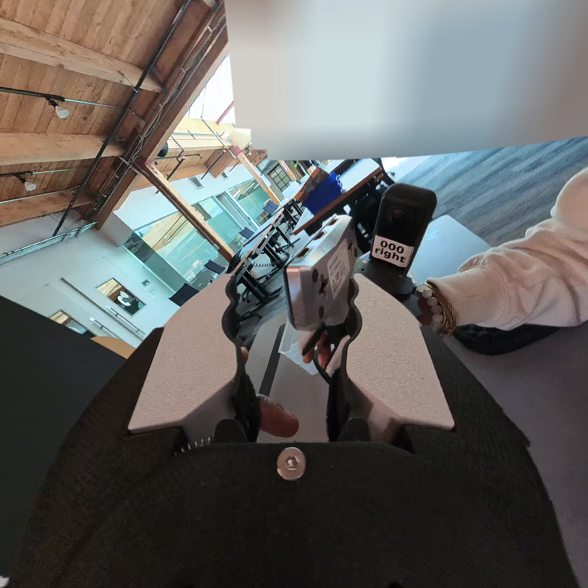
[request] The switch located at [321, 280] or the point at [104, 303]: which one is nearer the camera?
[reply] switch located at [321, 280]
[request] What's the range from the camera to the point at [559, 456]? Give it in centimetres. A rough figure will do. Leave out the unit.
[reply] 22
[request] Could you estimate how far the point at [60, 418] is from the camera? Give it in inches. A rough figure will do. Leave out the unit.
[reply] 14
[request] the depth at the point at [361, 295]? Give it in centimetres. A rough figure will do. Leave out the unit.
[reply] 11
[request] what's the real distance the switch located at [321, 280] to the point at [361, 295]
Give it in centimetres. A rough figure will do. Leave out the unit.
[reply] 4
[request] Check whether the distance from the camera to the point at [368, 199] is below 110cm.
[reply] No
